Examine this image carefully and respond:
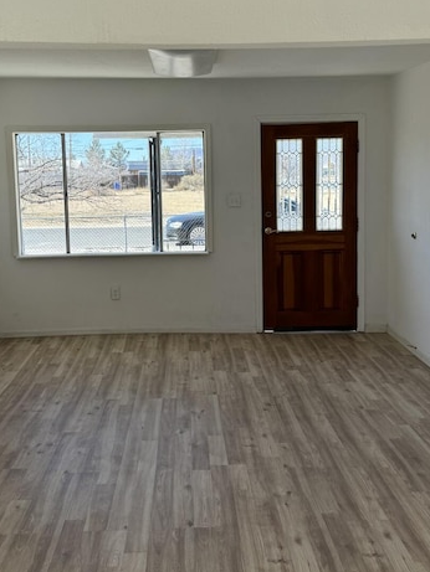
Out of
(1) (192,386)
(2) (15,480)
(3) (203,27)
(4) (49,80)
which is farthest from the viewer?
(4) (49,80)

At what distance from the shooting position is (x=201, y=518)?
3.09 meters

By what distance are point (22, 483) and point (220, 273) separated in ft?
11.1

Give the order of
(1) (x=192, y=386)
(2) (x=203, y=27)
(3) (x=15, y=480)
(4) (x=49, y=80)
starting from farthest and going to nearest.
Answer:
1. (4) (x=49, y=80)
2. (1) (x=192, y=386)
3. (3) (x=15, y=480)
4. (2) (x=203, y=27)

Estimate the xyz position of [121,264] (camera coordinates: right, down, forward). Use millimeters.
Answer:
(-929, -215, 6432)

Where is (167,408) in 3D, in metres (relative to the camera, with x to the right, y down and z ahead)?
(-0.33, 0.84, 4.55)

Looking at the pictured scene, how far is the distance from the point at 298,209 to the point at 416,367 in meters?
1.95

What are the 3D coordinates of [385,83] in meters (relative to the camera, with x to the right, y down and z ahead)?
(1.64, -1.95, 6.15)

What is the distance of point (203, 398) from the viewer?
4.72 meters

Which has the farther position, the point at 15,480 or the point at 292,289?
the point at 292,289

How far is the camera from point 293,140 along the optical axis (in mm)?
6286

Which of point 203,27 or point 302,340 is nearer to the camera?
point 203,27

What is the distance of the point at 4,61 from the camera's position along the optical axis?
15.9 ft

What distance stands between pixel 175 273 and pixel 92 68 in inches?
85.2

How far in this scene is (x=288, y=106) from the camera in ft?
20.3

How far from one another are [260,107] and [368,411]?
3178 millimetres

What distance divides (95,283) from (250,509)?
3736 mm

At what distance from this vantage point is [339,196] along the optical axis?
6.37m

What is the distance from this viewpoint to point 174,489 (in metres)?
3.38

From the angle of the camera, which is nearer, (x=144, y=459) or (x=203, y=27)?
(x=203, y=27)

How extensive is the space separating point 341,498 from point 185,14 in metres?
2.36

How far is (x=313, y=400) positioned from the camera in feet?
15.3

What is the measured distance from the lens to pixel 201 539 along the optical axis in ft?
9.56
